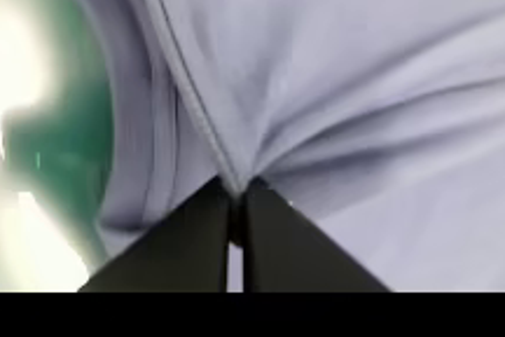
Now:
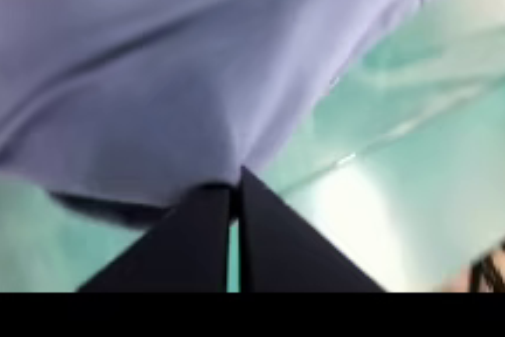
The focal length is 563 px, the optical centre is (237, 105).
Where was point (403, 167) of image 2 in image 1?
out of view
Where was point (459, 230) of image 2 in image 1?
out of view
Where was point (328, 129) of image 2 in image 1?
out of view
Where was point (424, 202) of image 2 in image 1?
out of view
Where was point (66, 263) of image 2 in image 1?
out of view
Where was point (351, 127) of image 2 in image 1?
out of view
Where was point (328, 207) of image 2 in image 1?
out of view
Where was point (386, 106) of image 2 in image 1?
out of view
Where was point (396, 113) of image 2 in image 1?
out of view
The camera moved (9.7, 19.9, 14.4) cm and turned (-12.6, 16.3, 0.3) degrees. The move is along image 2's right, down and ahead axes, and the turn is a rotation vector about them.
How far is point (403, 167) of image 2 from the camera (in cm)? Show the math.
Same point in image 1: out of view, so can't triangulate
Depth by eye ≈ 44.7 cm
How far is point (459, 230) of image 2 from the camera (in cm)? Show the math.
Same point in image 1: out of view, so can't triangulate
Depth by eye ≈ 51.0 cm
